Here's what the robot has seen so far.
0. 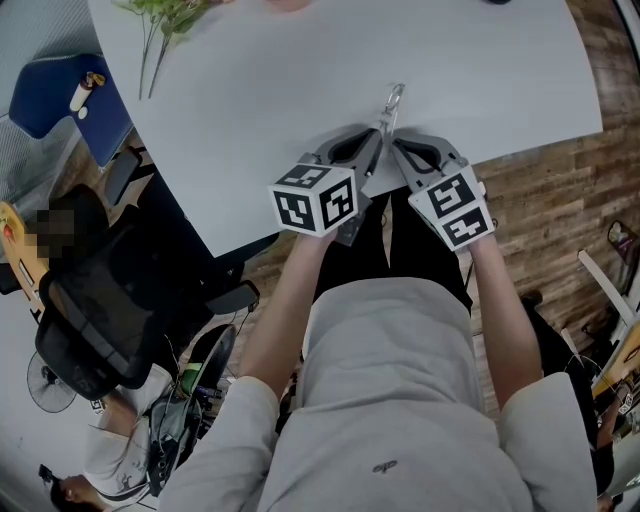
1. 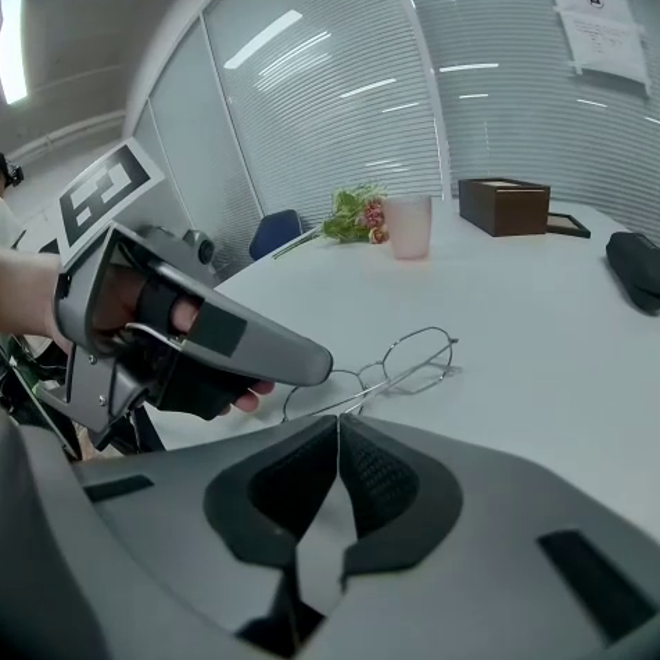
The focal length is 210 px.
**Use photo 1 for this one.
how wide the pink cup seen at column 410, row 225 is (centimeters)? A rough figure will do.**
About 7 cm across.

